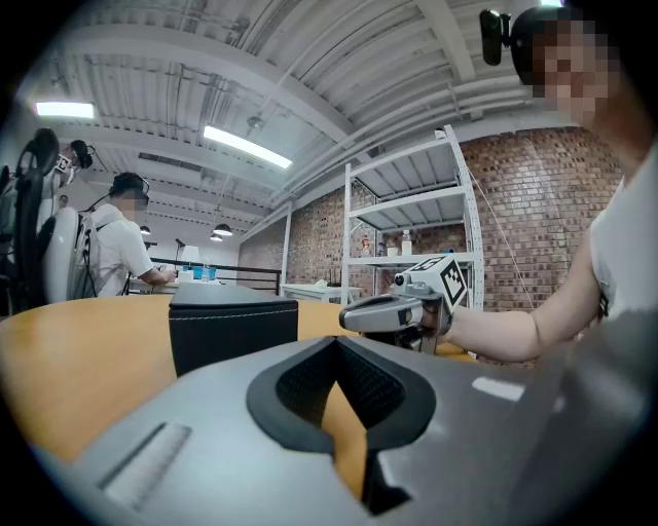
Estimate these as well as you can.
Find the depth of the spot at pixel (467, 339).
The depth is 192 mm.

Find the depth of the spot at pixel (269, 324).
The depth is 175 mm.

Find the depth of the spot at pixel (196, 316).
The depth is 116 mm.

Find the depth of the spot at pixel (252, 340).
The depth is 155 mm.

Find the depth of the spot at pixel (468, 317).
The depth is 201 mm.

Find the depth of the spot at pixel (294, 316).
The depth is 202 mm.

